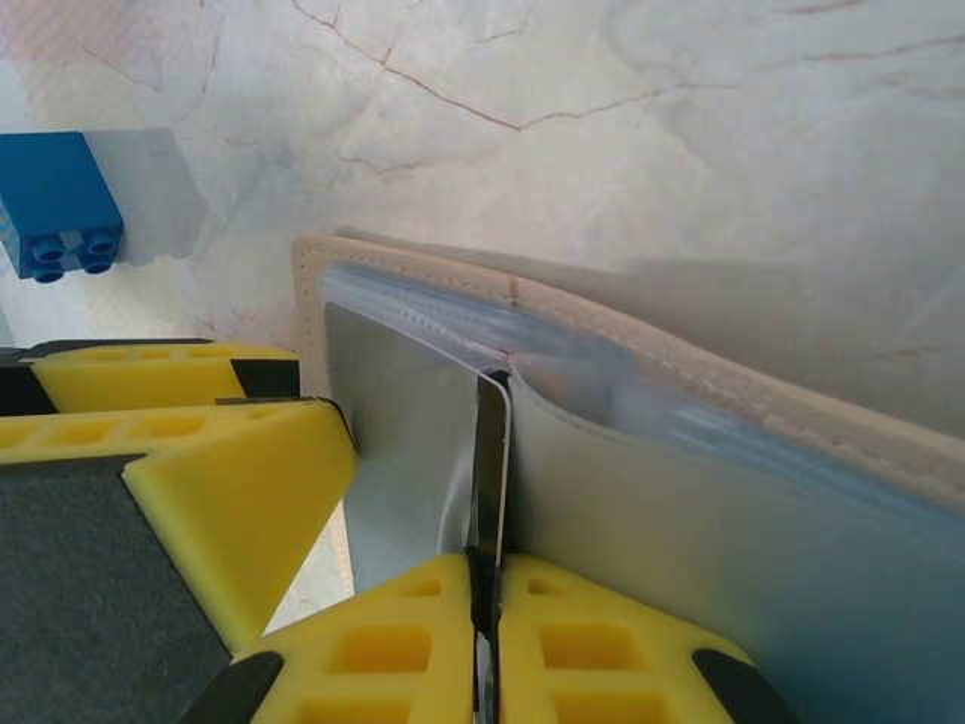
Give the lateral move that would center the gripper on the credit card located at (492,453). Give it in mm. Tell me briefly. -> Looks like 1 millimetre right.
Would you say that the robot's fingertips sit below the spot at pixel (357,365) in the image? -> Yes.
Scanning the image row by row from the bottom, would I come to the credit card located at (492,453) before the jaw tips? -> No.
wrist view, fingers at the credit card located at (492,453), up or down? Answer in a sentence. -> Move the hand up.
